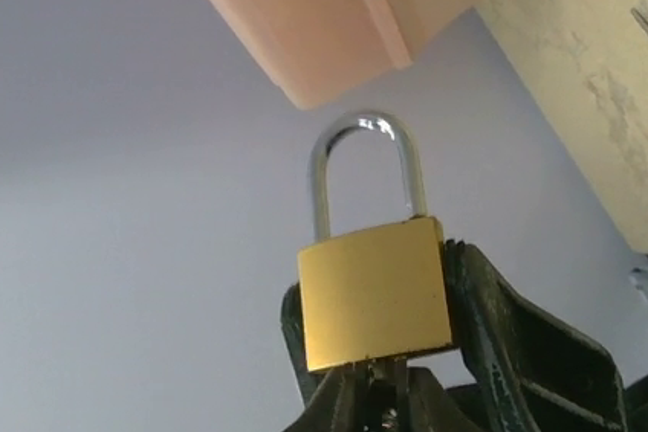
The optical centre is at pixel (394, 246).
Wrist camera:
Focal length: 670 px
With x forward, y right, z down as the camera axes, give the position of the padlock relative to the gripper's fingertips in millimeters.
(4, -2, -11)
